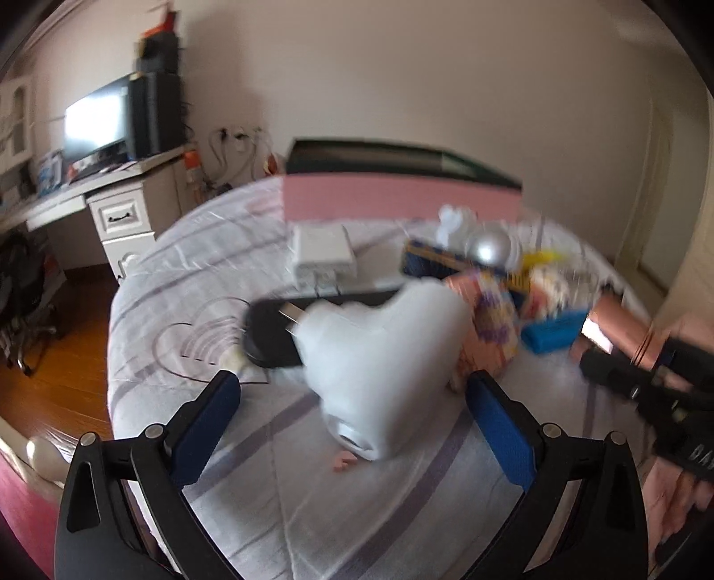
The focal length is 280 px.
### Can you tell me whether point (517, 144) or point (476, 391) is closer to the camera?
point (476, 391)

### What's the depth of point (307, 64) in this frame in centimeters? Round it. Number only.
94

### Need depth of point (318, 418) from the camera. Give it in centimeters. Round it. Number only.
10

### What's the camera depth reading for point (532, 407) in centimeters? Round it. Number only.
11

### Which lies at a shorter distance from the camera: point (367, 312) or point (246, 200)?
point (367, 312)

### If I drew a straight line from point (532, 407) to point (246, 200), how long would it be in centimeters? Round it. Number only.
34

